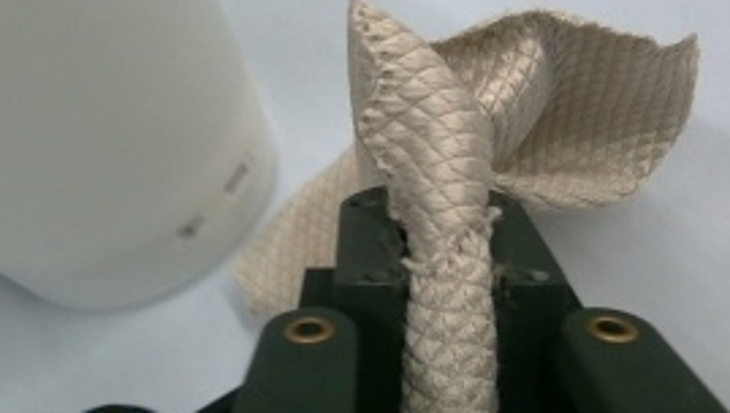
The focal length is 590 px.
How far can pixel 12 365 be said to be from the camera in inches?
6.09

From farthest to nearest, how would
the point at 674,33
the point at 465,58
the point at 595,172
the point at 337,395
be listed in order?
the point at 674,33 > the point at 595,172 > the point at 465,58 > the point at 337,395

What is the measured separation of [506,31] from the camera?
100 mm

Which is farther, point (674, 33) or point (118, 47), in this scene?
point (674, 33)

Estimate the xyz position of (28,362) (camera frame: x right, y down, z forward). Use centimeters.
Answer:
(-8.7, 4.1, 15.4)

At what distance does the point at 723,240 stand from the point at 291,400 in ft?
0.414

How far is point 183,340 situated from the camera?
0.152 m

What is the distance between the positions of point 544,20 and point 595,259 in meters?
0.069

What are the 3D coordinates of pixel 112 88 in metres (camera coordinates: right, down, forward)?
(-0.050, -0.023, 0.117)

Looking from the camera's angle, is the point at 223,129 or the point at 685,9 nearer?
the point at 223,129

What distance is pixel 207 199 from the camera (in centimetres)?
14.8

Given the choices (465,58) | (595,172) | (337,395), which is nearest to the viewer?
(337,395)

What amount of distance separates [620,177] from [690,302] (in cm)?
3.9

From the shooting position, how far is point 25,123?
4.41 inches

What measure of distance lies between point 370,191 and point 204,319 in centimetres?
7.3

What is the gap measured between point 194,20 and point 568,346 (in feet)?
0.345

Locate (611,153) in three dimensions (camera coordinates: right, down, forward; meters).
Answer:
(0.052, -0.011, 0.123)

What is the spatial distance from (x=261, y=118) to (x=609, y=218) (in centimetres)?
9.9

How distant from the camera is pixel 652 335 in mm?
69

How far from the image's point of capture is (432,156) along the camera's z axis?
86mm

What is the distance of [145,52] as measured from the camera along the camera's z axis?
0.120m

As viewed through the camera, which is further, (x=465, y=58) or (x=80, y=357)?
(x=80, y=357)

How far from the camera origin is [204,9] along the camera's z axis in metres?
0.136
